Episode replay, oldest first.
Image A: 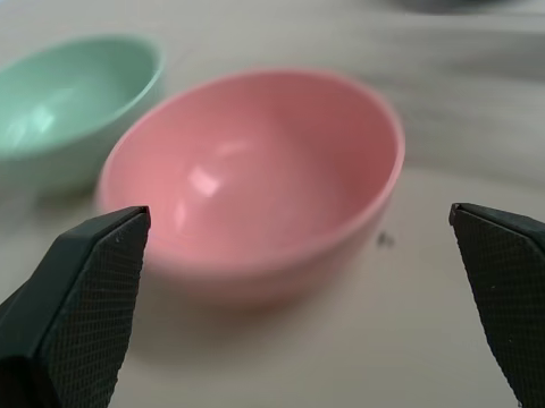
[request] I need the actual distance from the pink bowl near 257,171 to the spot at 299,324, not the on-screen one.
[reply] About 4 in.
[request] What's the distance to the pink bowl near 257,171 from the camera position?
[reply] 10 in, roughly.
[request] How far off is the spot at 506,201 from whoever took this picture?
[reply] That's 9 in.
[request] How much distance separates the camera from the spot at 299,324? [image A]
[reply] Around 8 in.
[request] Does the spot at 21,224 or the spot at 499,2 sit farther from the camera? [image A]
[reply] The spot at 499,2 lies farther out.
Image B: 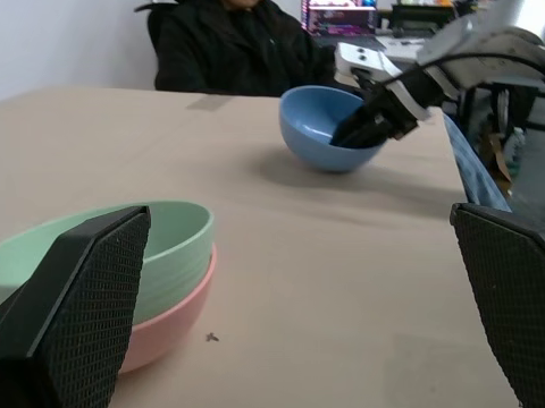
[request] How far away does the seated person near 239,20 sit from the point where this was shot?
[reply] About 41 in from the camera.
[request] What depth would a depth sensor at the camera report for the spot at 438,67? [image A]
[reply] Close to 13 in.
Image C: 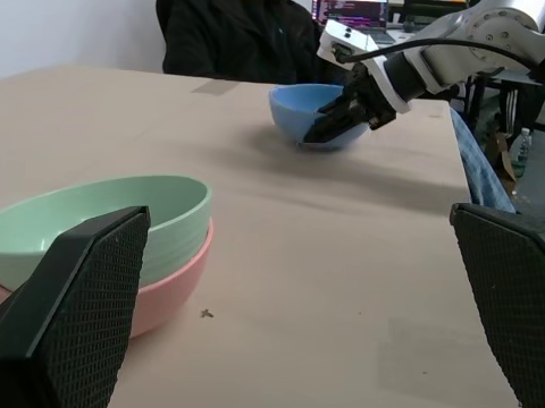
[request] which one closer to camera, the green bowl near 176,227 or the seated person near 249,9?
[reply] The green bowl, by the look of it.
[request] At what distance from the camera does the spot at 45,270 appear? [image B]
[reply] Depth: 3 in.
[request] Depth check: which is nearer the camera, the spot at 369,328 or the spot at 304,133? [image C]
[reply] That's the spot at 369,328.
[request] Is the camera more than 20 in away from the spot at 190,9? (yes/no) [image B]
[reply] yes
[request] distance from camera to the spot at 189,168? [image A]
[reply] The spot at 189,168 sits about 10 in away.
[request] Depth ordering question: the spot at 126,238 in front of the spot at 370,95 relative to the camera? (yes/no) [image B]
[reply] yes
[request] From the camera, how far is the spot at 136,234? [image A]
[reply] Somewhere near 4 in.
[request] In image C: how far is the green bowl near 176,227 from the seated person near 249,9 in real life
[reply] Roughly 36 in in a straight line.
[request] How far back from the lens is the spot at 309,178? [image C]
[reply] 19 in from the camera.
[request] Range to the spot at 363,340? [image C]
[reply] The depth is 11 in.
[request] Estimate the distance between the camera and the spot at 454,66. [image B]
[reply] 16 in from the camera.
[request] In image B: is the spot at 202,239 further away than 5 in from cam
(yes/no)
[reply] yes
